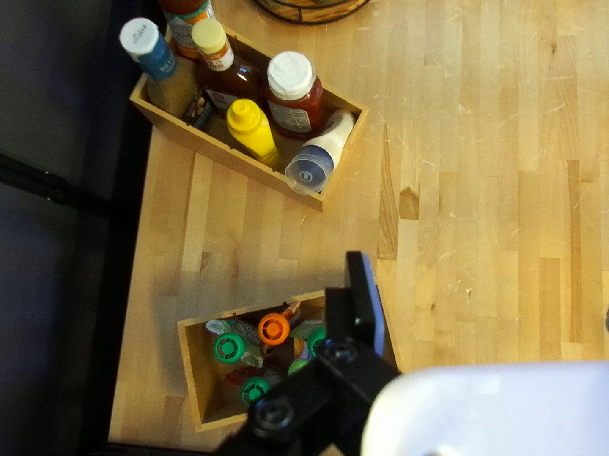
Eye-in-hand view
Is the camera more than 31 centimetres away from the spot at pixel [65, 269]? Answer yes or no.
Yes
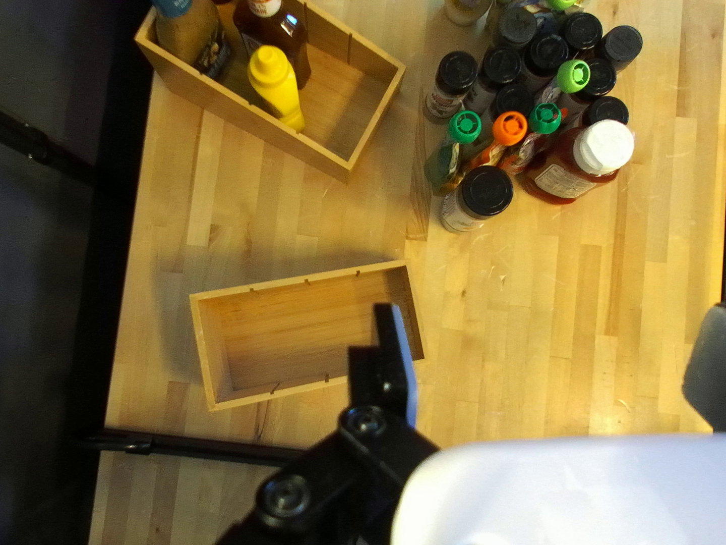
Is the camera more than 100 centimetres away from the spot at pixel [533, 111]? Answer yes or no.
No
